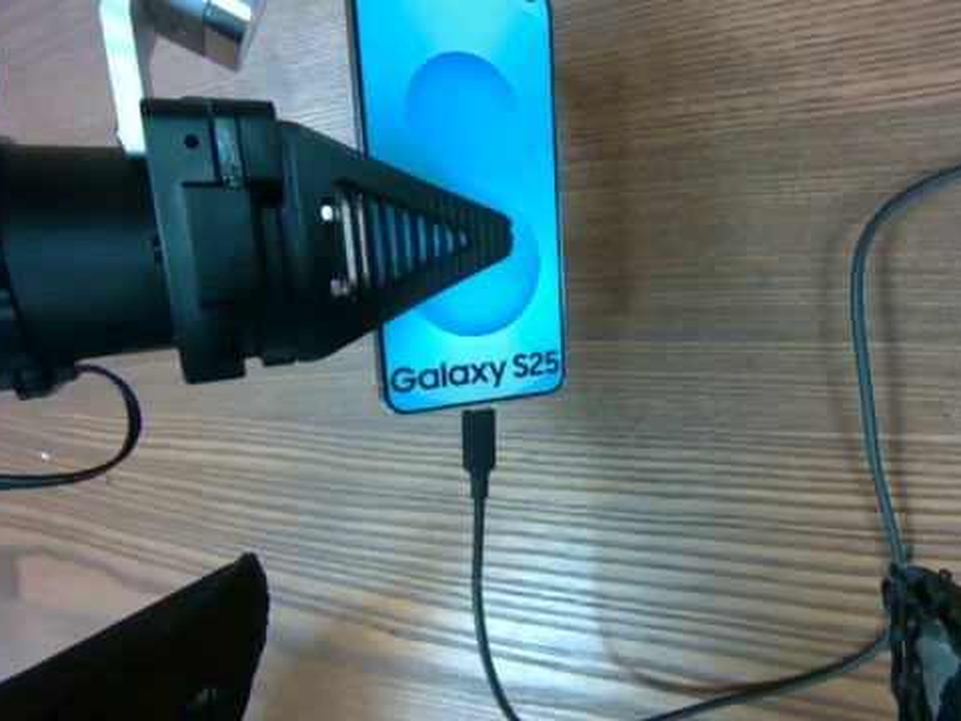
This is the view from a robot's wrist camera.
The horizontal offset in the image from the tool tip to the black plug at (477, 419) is 1.6 inches left.
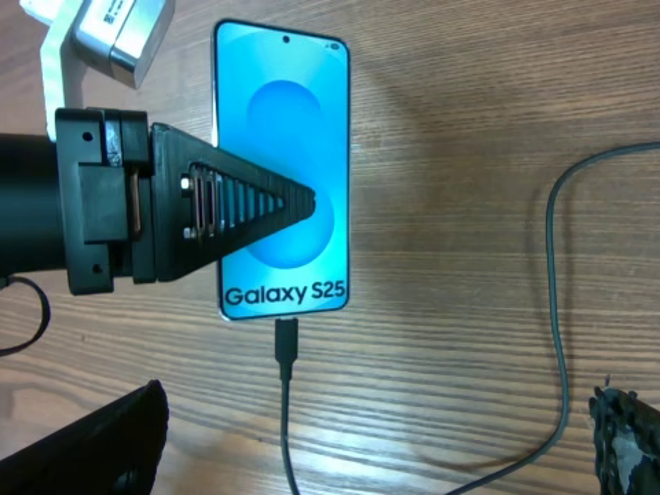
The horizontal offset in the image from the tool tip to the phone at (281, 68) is 2.0 inches left.
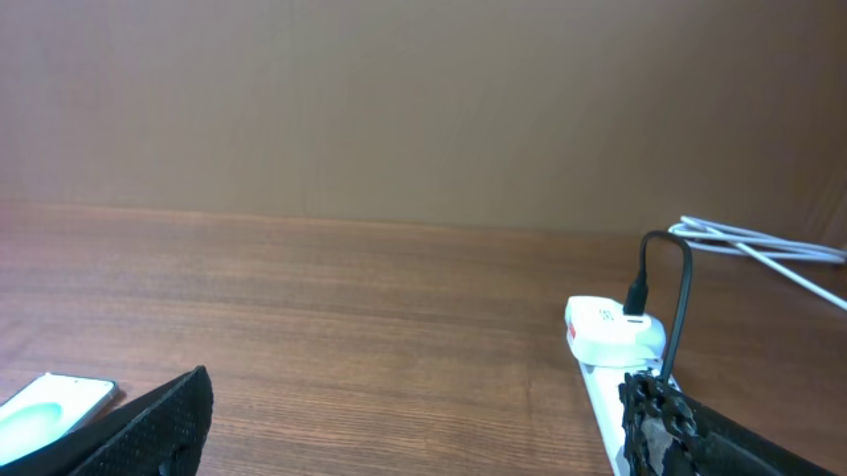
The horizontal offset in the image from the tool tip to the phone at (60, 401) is 10.5 inches left.
